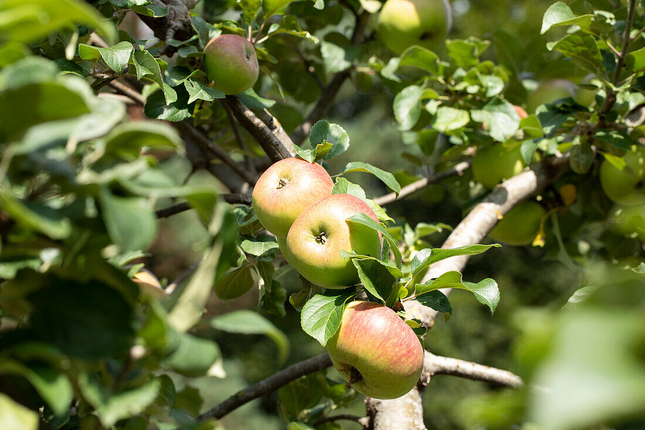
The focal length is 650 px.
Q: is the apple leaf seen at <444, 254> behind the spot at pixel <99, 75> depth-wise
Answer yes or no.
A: No
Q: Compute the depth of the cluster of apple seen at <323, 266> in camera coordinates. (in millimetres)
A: About 495 millimetres
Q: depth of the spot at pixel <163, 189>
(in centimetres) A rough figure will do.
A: About 32 centimetres
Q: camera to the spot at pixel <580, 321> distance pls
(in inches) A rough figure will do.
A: About 11 inches
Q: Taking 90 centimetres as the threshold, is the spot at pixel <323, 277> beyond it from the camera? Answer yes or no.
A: No
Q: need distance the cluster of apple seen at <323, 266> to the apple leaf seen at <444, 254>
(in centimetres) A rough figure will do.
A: About 9 centimetres
